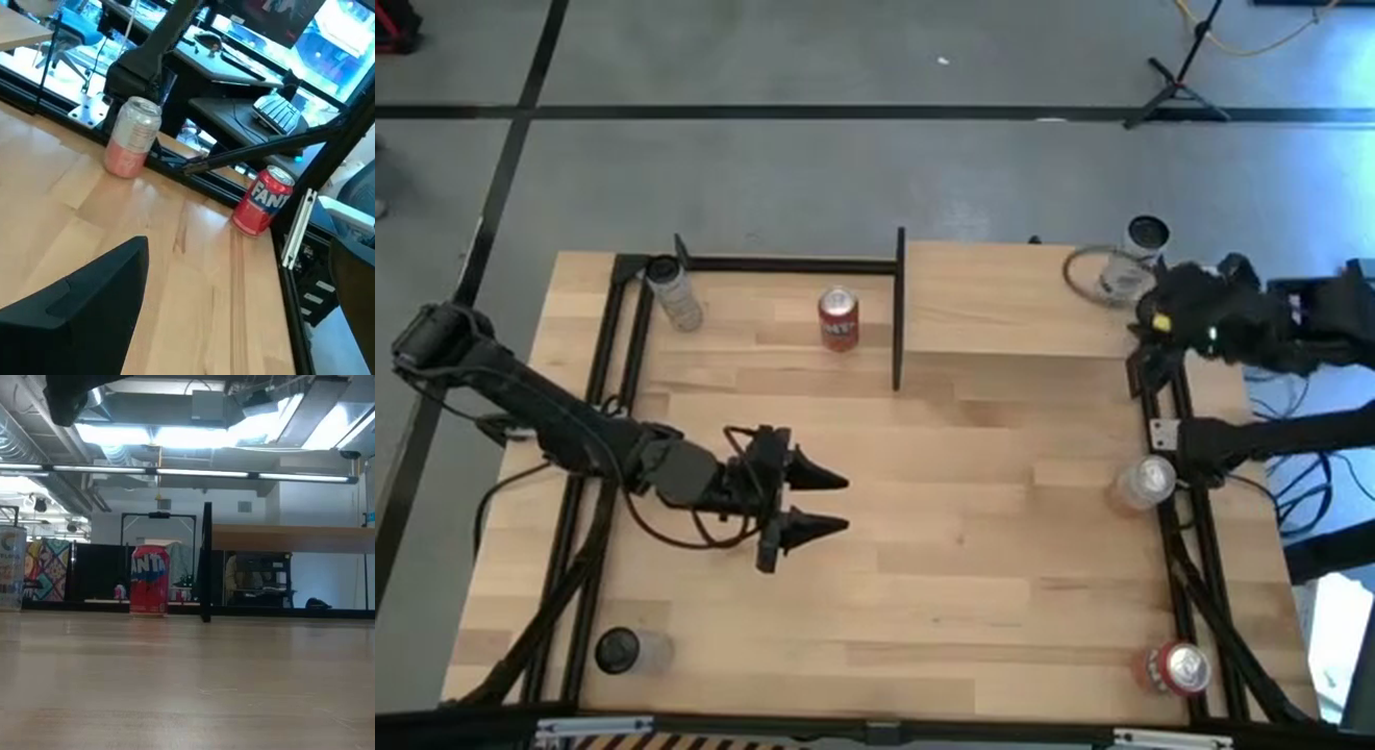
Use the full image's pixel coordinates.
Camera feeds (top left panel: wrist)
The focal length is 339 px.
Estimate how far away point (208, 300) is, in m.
0.436
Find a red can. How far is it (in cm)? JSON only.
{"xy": [264, 201], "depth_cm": 56.2}
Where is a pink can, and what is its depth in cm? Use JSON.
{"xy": [130, 135], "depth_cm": 51.4}
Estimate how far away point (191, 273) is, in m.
0.460
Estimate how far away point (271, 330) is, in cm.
44.9
